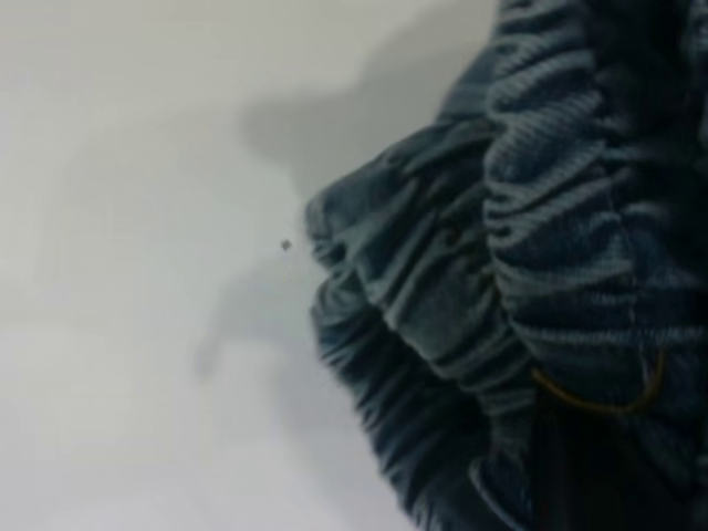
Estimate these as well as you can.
Input: Checking: how far is the point at (216,433) from my camera right now?
[A] 171 millimetres
[B] 388 millimetres
[C] 258 millimetres
Output: [B]
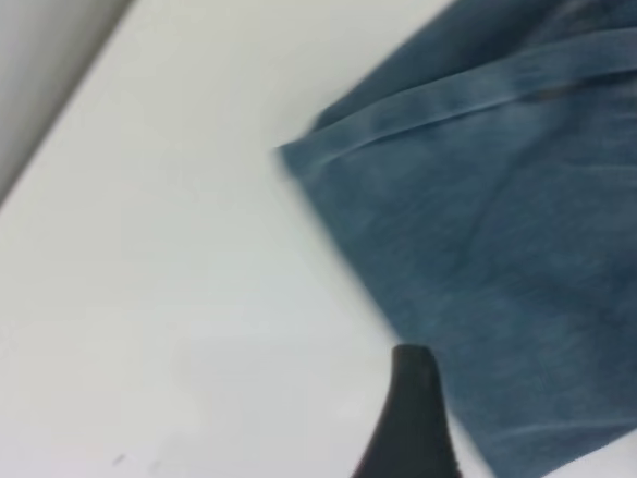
Input: Checking: how far is the point at (405,470) from my camera right now?
[A] 85 millimetres
[B] 51 millimetres
[C] 31 millimetres
Output: [A]
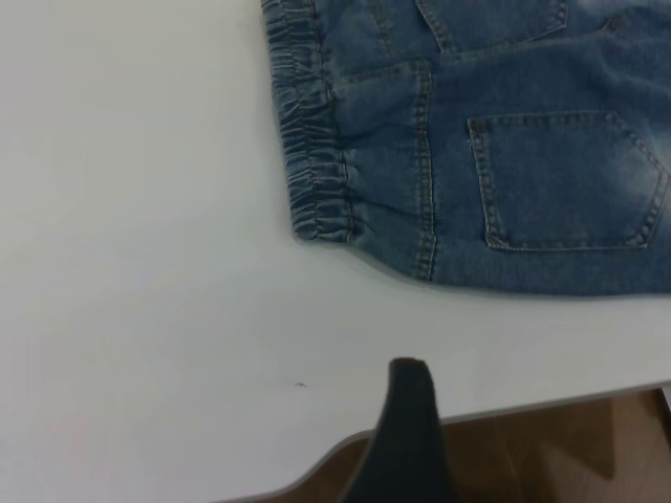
Input: Checking: how far is the point at (399,398) from my camera right now?
[A] 113 millimetres
[B] 488 millimetres
[C] 235 millimetres
[D] 1014 millimetres
Output: [A]
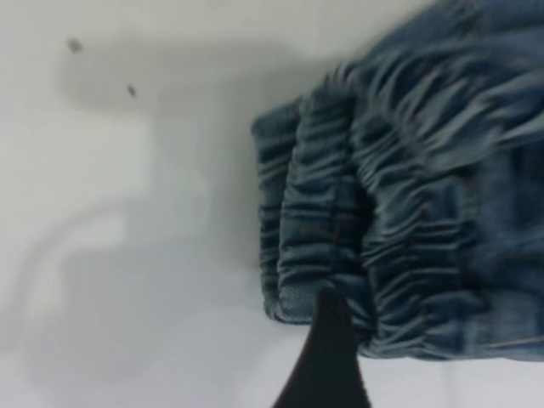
Input: Checking: how far is the point at (27,325) from my camera right now?
[A] 284 millimetres
[B] 101 millimetres
[C] 169 millimetres
[D] 60 millimetres
Output: [A]
